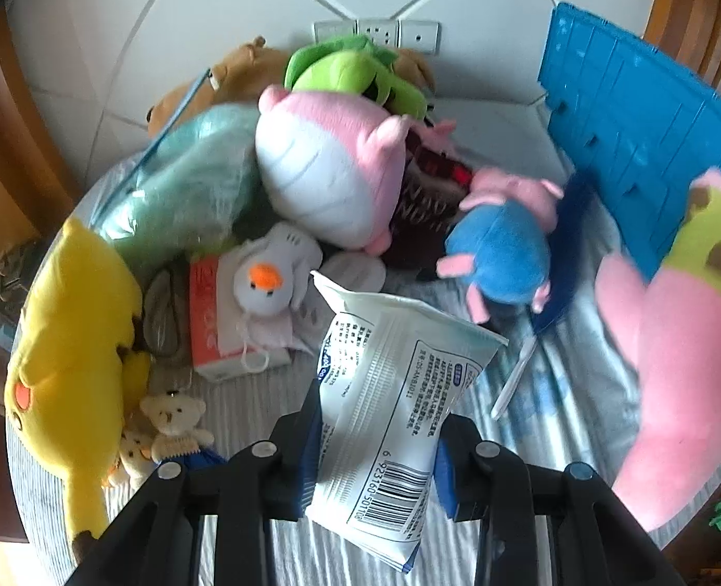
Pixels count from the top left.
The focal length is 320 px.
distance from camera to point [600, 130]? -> 33.4 cm
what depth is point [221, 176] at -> 25.7 cm
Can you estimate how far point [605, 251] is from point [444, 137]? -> 28.4 cm
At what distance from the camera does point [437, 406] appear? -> 9.5 cm
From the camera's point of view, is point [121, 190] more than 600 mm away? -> no
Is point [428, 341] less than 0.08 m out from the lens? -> no
